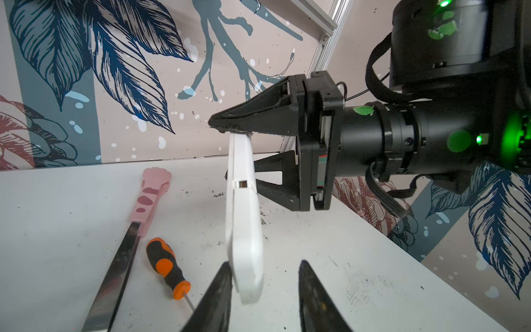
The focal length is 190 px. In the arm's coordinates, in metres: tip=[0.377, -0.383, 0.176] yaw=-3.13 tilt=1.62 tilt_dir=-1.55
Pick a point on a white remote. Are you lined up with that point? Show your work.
White remote: pixel (244, 230)
Going straight down, the gripper lands: below the picture
Gap right in the picture ≈ -0.015 m
Gap up in the picture ≈ 0.004 m
Picture right, in the arm's axes = (cos(yaw), sin(yaw)) = (cos(-3.13), sin(-3.13)) = (-1.000, -0.012)
Picture up, in the arm's axes = (-sin(yaw), cos(yaw)) = (0.012, -1.000)
Move = gap right × picture right + gap up × picture up = -0.015 × (-1.000, -0.012) + 0.004 × (0.012, -1.000) = (0.015, -0.004) m
Goal = tip + move = (0.377, -0.383) + (0.015, -0.004) = (0.392, -0.387) m
Length of the move = √(0.015² + (-0.004)²) = 0.016 m
Lined up (within 0.02 m)? 0.016 < 0.02, so yes
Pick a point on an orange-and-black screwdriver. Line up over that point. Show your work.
Orange-and-black screwdriver: pixel (165, 264)
Going straight down, the gripper lands: below the picture
Gap right in the picture ≈ -0.075 m
Gap up in the picture ≈ 0.093 m
Picture right, in the arm's axes = (cos(yaw), sin(yaw)) = (cos(-3.13), sin(-3.13)) = (-1.000, -0.012)
Picture up, in the arm's axes = (-sin(yaw), cos(yaw)) = (0.012, -1.000)
Move = gap right × picture right + gap up × picture up = -0.075 × (-1.000, -0.012) + 0.093 × (0.012, -1.000) = (0.076, -0.092) m
Goal = tip + move = (0.377, -0.383) + (0.076, -0.092) = (0.453, -0.475) m
Length of the move = √(0.076² + (-0.092)²) = 0.119 m
Lined up already (within 0.02 m)? 0.119 ≥ 0.02, so no
